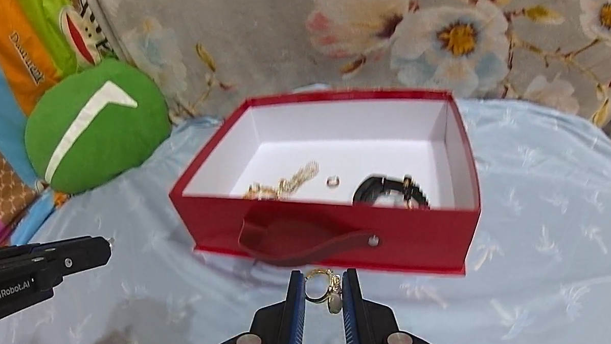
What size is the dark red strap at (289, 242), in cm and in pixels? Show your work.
True size ≈ 12.7 cm
Opposite edges: (238, 242), (367, 243)
Size in the image = √((367 - 238)² + (243 - 242)²) = 129 px
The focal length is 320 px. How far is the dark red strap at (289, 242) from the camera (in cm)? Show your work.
Depth = focal length × true size / size in the image = 320 × 12.7 / 129 = 31.5 cm
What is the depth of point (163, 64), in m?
0.581
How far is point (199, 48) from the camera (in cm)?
53.9
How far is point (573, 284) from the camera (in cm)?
26.3
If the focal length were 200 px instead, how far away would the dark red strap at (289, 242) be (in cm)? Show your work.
Depth = focal length × true size / size in the image = 200 × 12.7 / 129 = 19.7 cm
